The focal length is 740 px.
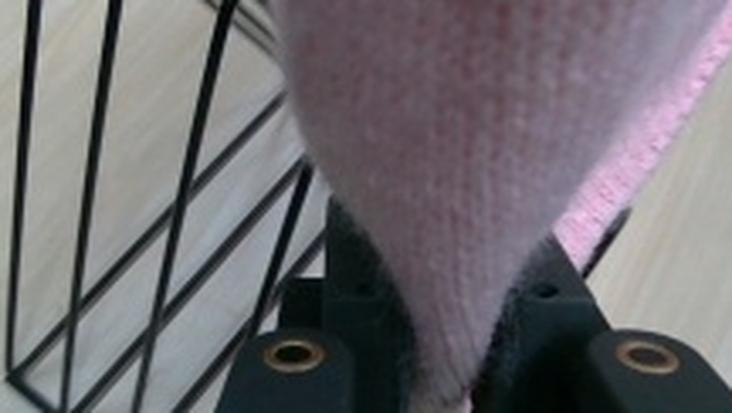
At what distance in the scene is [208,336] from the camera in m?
0.31

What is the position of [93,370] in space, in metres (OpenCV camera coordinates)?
(-0.113, 0.068, 0.305)

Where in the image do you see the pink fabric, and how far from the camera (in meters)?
(489, 93), 0.062 meters

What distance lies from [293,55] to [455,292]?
3.1cm

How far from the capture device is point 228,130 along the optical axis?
363 mm

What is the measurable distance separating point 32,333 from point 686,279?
28.9 centimetres

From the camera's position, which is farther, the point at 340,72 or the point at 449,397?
the point at 449,397

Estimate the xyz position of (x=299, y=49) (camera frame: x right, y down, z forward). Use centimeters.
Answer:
(-0.6, -1.4, 6.7)

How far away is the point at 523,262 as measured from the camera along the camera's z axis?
3.10 inches

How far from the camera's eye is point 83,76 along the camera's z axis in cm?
37.6

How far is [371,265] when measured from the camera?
0.297ft

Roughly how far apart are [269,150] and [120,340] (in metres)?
0.11

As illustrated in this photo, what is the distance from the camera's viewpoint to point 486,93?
6.2 centimetres

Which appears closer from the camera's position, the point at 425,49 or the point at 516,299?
the point at 425,49

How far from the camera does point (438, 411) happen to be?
0.09 meters

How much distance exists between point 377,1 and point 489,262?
3.0 cm

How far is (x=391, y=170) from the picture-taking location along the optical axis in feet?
0.23
